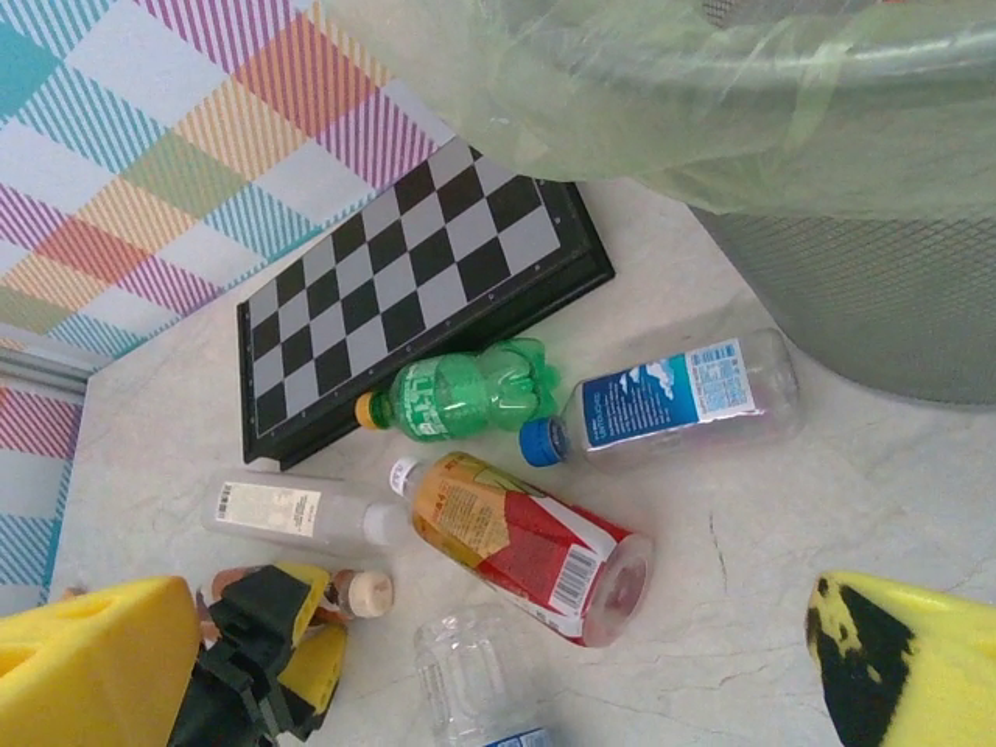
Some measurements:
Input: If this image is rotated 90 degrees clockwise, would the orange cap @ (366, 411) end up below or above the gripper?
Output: above
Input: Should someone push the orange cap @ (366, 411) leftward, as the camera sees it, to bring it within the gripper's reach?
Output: no
